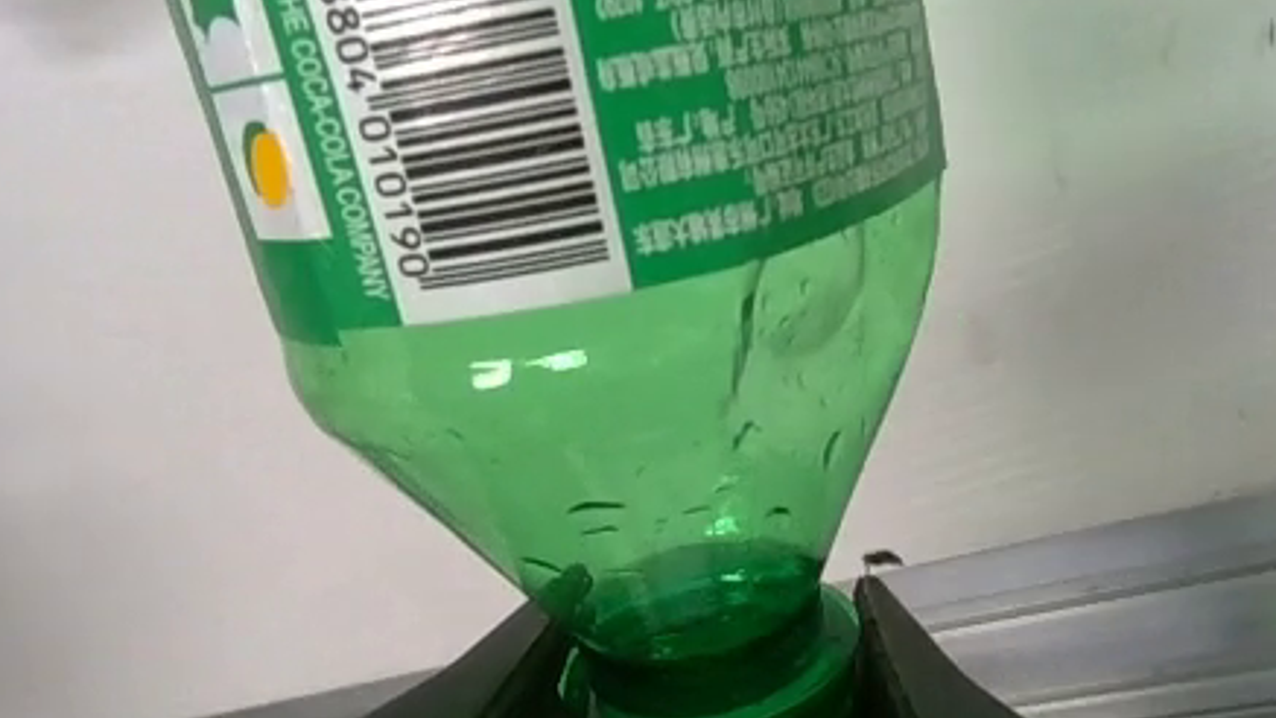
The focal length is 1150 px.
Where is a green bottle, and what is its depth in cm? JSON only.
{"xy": [553, 33], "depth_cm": 7.4}
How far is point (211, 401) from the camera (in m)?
0.391
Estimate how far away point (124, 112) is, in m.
0.360
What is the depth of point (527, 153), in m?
0.077
